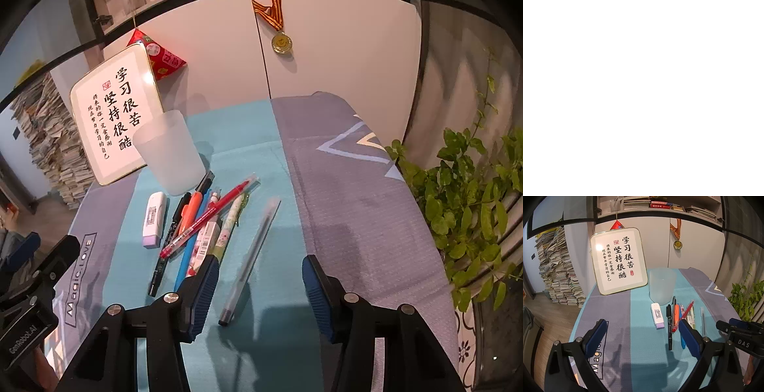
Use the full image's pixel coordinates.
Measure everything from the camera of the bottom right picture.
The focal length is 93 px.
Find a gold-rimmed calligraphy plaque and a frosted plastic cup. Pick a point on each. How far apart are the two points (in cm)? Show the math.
Gold-rimmed calligraphy plaque: at (619, 260), depth: about 31.1 cm
Frosted plastic cup: at (662, 285), depth: about 23.5 cm
Difference in the image plane: about 16.7 cm
Depth difference = 31.1 - 23.5 = 7.6 cm
Straight-line distance = sqrt(difference in the image plane^2 + depth difference^2) = sqrt(16.7^2 + 7.6^2) = 18.3 cm
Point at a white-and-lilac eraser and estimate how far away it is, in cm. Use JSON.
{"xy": [657, 315], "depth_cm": 23.5}
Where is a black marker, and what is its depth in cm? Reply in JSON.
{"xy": [669, 327], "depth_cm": 21.8}
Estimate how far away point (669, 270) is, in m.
0.266
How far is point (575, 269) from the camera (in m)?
0.589
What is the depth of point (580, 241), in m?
0.452
